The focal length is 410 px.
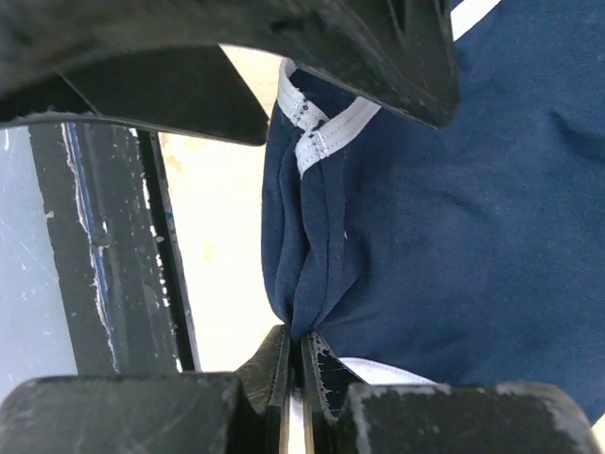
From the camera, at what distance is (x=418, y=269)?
166 mm

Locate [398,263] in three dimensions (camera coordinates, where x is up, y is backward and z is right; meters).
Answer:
(-0.015, -0.170, 0.040)

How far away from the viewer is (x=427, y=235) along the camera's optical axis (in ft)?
0.54

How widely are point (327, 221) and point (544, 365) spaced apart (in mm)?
99

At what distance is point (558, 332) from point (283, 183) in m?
0.11

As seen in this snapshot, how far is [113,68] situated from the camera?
12.8cm

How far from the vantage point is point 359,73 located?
0.08 metres

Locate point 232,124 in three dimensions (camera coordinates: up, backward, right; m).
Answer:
(0.041, -0.163, -0.028)

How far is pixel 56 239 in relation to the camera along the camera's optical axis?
30.9 centimetres

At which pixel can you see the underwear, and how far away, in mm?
[500,228], 152 mm

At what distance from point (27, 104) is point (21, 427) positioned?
110 mm

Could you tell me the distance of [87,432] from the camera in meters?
0.03

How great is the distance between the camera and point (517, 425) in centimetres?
3.1

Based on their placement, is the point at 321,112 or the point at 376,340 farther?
the point at 376,340

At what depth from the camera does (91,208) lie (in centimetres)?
28.5

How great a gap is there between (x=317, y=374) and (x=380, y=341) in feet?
0.31

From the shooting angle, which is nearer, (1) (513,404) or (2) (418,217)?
(1) (513,404)

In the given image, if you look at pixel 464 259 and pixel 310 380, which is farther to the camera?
pixel 464 259
